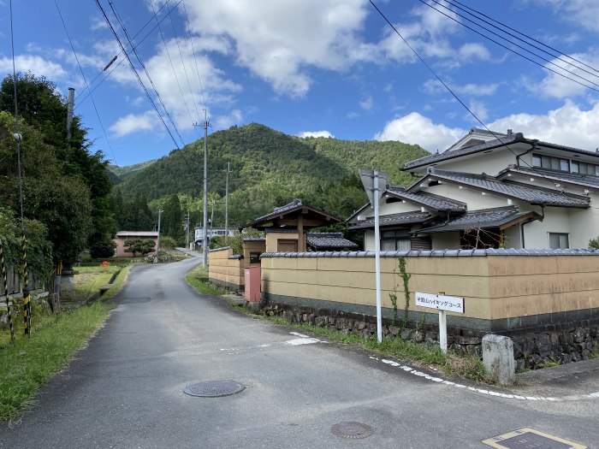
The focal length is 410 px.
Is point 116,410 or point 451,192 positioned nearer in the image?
point 116,410

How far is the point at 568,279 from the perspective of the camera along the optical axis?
752 cm

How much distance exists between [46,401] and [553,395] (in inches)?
241

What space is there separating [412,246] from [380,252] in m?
7.95

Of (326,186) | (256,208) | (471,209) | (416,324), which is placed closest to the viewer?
(416,324)

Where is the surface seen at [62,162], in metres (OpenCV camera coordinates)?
(-10.81, -2.84, 18.75)

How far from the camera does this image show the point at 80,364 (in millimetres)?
6797

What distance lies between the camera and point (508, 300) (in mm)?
6461

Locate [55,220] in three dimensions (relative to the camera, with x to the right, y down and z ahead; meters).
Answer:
(-8.65, -0.15, 14.58)

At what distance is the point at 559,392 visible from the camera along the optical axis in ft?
17.2

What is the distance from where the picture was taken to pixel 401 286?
25.7 ft

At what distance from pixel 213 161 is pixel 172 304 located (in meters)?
35.8

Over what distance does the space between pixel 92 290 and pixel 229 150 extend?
53470 mm

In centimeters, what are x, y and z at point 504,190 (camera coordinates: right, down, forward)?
(707, -118, 1421)

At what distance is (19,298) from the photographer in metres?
10.2

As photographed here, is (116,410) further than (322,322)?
No

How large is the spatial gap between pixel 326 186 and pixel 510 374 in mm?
55536

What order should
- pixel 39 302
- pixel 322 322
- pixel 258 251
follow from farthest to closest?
pixel 258 251 → pixel 39 302 → pixel 322 322

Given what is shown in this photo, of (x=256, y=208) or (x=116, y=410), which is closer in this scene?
(x=116, y=410)

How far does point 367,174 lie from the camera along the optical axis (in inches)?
302

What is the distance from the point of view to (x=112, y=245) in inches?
2135

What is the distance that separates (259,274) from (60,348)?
6.94m

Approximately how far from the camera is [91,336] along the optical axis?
9633mm
